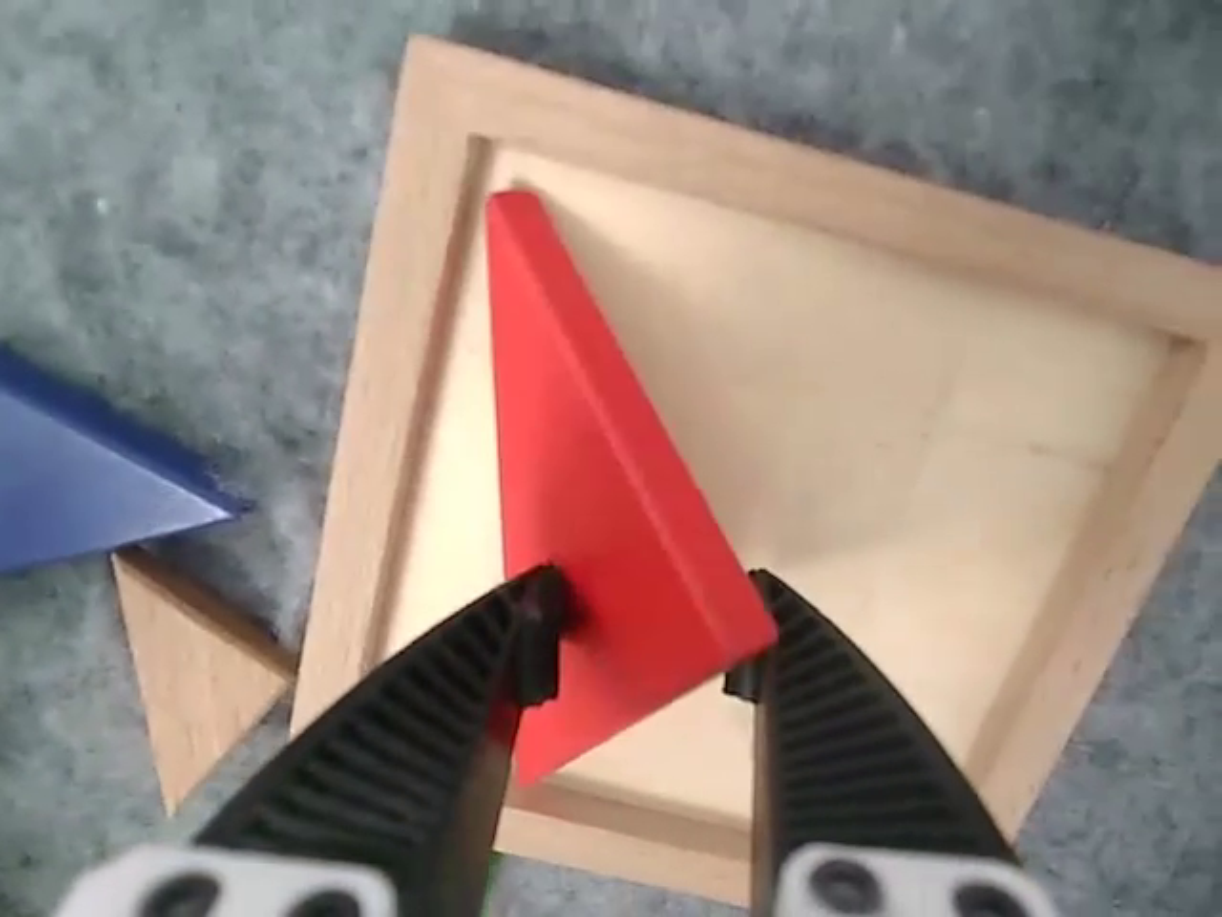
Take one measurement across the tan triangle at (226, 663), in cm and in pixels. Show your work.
True span ≈ 2.3 cm
Edge pixels: (141, 683), (284, 651)
Span in pixels = sqrt((284 - 141)^2 + (683 - 651)^2) = 147 px
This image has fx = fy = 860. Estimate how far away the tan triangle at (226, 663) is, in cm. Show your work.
Distance from the camera = focal length * true span / span in pixels = 860 * 2.3 / 147 = 13.5 cm
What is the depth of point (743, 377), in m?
0.127
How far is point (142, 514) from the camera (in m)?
0.130
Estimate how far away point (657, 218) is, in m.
0.120
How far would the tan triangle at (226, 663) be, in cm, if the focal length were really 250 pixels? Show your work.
Distance from the camera = focal length * true span / span in pixels = 250 * 2.3 / 147 = 3.9 cm
